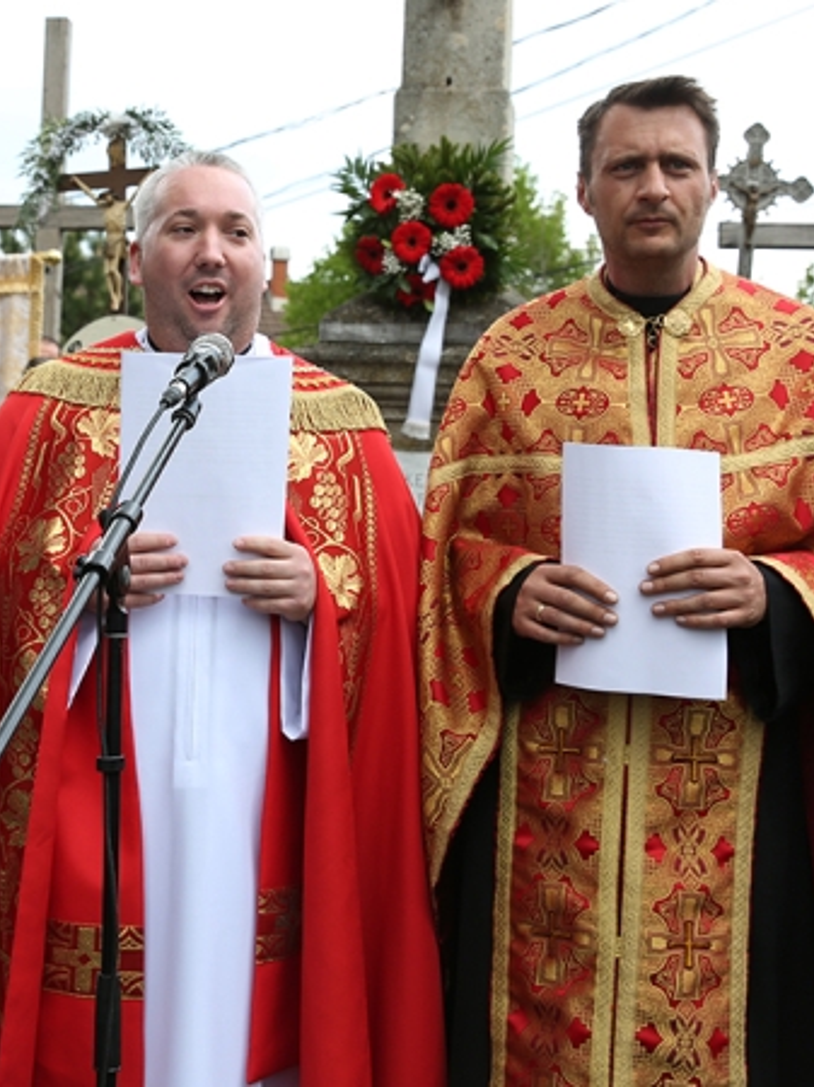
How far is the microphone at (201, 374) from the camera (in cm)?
258.2
